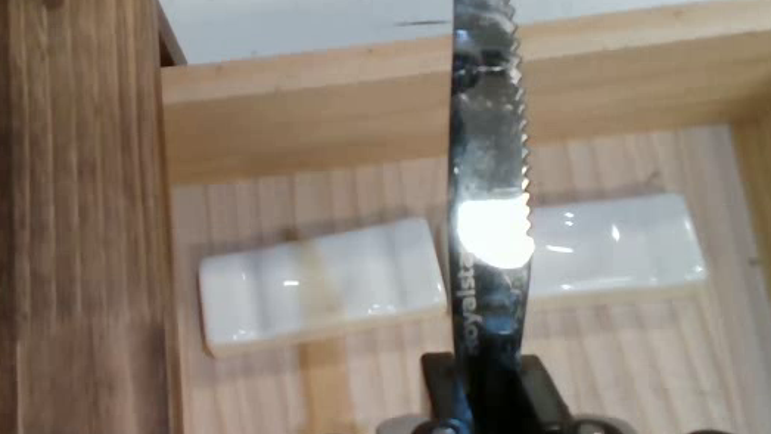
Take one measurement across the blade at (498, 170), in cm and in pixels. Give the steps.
Physical size ≈ 1.4 cm
Endpoints: (450, 172), (526, 170)
Size in the image = √((526 - 450)² + (172 - 170)²) = 76 px
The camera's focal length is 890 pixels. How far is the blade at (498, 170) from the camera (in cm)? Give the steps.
Distance from the camera = focal length × physical size / size in the image = 890 × 1.4 / 76 = 16.4 cm
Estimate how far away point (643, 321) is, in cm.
39.0
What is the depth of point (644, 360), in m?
0.387
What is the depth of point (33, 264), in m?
0.294
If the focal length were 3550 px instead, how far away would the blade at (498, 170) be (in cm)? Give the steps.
Distance from the camera = focal length × physical size / size in the image = 3550 × 1.4 / 76 = 65.4 cm
